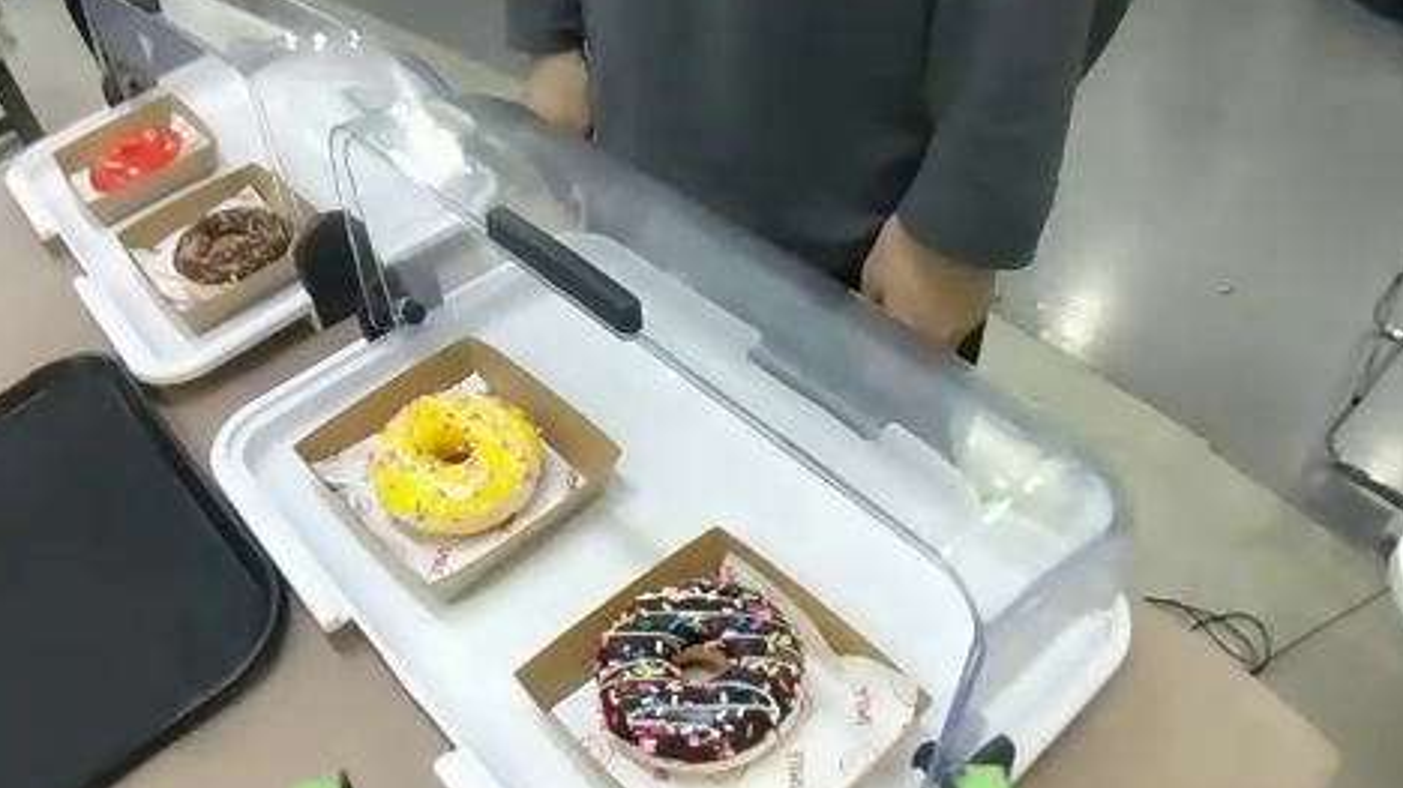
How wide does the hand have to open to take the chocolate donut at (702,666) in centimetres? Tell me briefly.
About 9.1 cm across.
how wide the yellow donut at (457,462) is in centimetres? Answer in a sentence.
My estimate is 9.1 cm.
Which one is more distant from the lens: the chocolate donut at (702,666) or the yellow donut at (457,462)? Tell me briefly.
the yellow donut
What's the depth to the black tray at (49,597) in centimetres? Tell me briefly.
58.0 cm from the camera.
